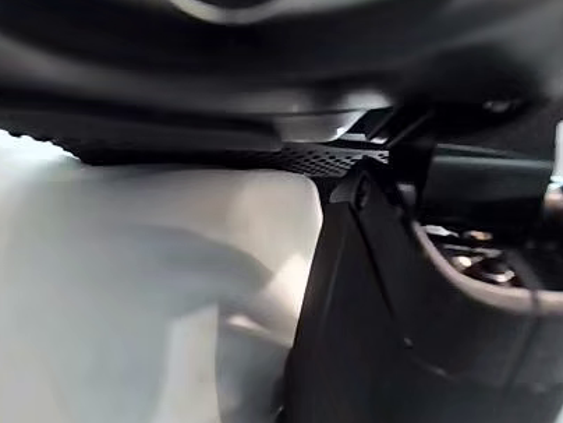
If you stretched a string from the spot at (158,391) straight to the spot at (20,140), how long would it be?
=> Approximately 8.9 centimeters.
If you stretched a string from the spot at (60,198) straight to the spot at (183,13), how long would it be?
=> Approximately 8.1 centimeters.
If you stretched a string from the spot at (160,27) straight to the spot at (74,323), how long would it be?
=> Approximately 7.3 centimeters.
